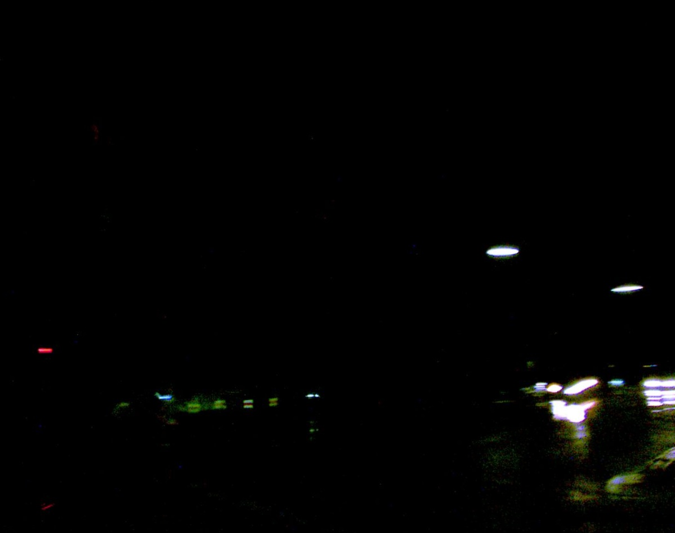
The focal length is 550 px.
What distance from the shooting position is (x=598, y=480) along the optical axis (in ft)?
28.4

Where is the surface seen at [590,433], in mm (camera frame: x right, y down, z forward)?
(5966, 4269, 14984)

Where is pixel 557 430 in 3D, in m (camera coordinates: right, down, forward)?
(5.58, 4.51, 15.95)

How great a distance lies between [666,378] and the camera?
58.7 m

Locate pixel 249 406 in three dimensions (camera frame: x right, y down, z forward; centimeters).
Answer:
(-388, 589, 2255)

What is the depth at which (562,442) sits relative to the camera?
1295 cm

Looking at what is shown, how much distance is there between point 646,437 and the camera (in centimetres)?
1461

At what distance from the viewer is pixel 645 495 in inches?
307

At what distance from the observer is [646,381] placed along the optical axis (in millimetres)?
73150

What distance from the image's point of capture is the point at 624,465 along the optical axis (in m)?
10.2

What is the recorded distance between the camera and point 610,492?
7.91 metres

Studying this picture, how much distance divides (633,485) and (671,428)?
10417 millimetres

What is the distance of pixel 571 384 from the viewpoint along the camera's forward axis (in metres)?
39.2
